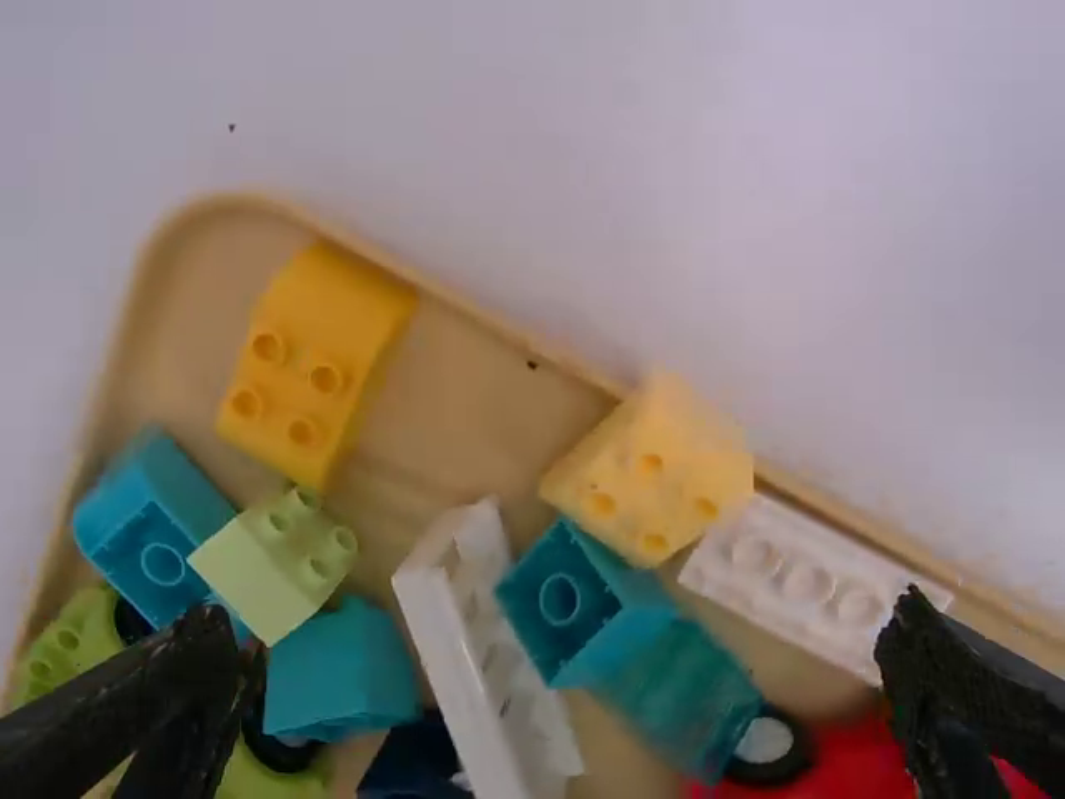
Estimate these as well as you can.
Operator: Which image half, left or right, should the arm drop a lid in so it is on the other side from the orange-yellow block at pixel x=318, y=357?
Robot: right
Operator: Is the orange-yellow block at pixel x=318, y=357 closer to the left or right edge of the photo?
Robot: left
